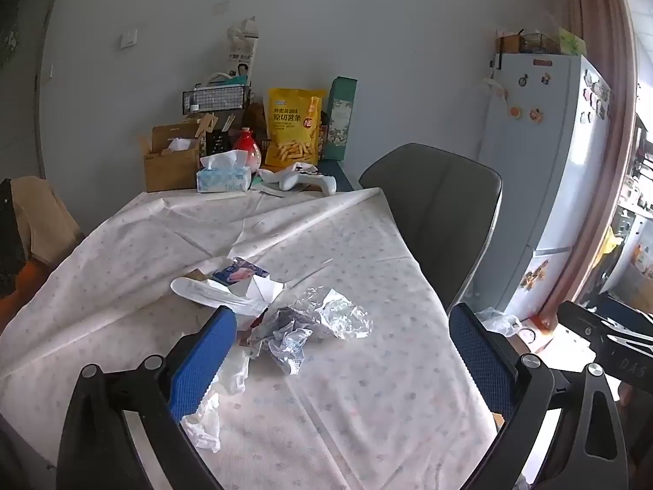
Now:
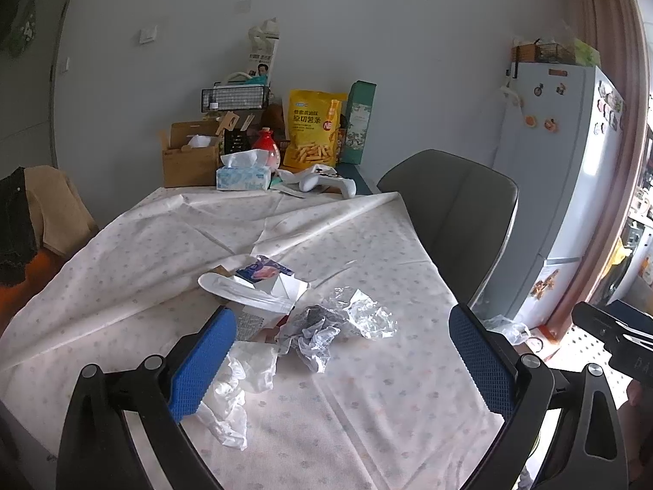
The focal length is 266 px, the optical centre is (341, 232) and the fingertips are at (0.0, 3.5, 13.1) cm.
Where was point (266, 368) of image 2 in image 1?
[238, 371]
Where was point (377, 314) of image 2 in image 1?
[352, 314]
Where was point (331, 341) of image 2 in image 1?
[304, 342]
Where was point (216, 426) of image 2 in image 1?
[188, 428]
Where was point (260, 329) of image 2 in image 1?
[237, 331]
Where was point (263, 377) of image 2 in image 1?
[235, 380]
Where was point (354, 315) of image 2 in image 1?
[327, 316]
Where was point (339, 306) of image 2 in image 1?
[311, 307]
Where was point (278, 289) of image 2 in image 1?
[253, 291]
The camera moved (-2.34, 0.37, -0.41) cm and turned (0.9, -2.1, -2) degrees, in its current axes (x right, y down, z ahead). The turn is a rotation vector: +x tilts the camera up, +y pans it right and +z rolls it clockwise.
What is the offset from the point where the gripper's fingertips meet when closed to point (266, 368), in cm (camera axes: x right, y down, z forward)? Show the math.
Same point in image 1: (238, 371)
Lens distortion: too large to triangulate
Depth by eye: about 21.4 cm
Right of the camera: about -6.9 cm
Down from the camera: about 12.4 cm
Offset = (right, down, depth) - fingertips = (-6.9, 12.4, 21.4) - (0.0, 3.5, 13.1) = (-6.9, 8.9, 8.3) cm
Between the fingers? no
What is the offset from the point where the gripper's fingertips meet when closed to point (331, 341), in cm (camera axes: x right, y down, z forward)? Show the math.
Same point in image 1: (304, 342)
Lens distortion: too large to triangulate
Depth by eye: about 26.7 cm
Right of the camera: about -1.1 cm
Down from the camera: about 11.6 cm
Offset = (right, down, depth) - fingertips = (-1.1, 11.6, 26.7) - (0.0, 3.5, 13.1) = (-1.1, 8.1, 13.6) cm
Between the fingers? no
